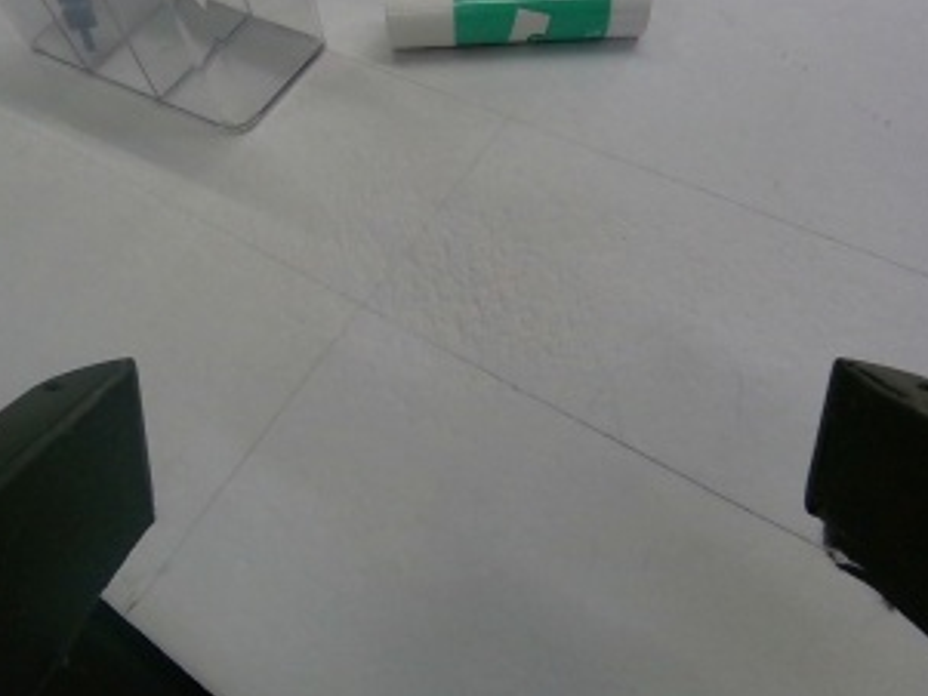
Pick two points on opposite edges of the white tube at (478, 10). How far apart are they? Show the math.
True size ≈ 9.5 cm
Opposite edges: (386, 10), (648, 10)
Size in pixels = 648 - 386 = 262 px
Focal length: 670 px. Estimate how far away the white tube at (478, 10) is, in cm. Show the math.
Distance = focal length · true size / size in pixels = 670 · 9.5 / 262 = 24.3 cm
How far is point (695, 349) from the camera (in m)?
0.194
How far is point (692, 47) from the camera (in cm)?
25.2
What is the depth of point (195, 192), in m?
0.243
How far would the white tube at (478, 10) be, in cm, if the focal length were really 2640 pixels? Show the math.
Distance = focal length · true size / size in pixels = 2640 · 9.5 / 262 = 95.7 cm
